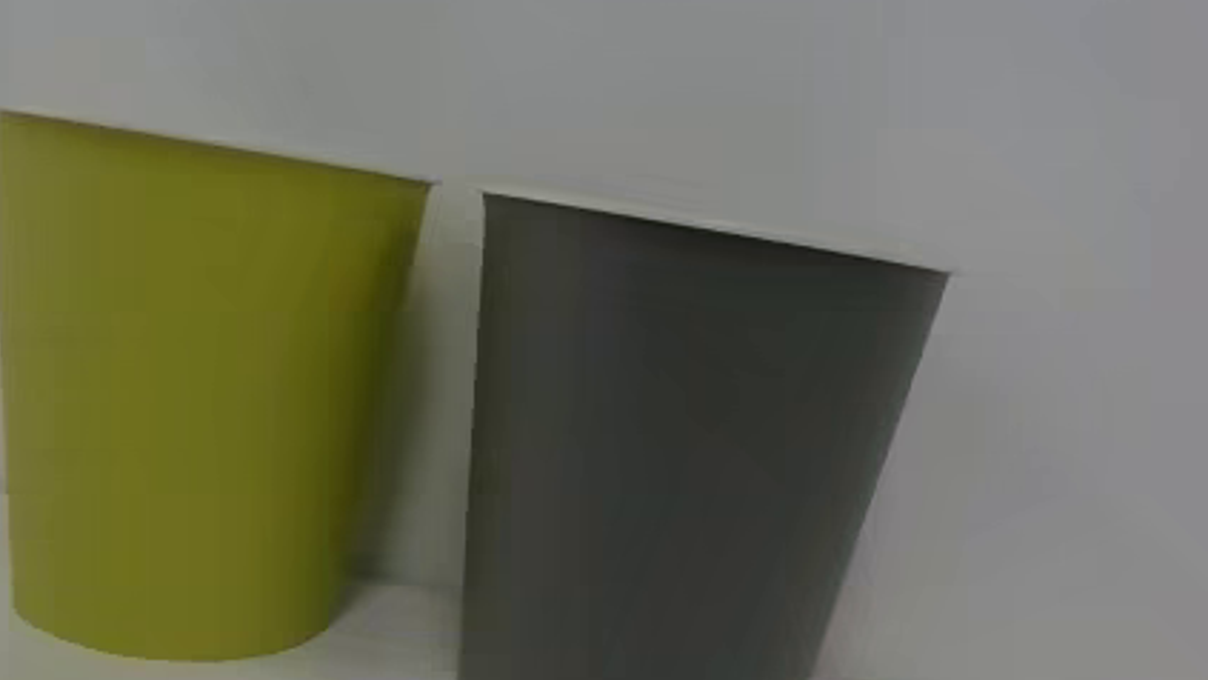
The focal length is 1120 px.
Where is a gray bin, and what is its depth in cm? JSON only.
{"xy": [669, 490], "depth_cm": 42.2}
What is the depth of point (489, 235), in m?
0.46
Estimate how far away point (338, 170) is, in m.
0.45
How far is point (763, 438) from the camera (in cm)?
41.5
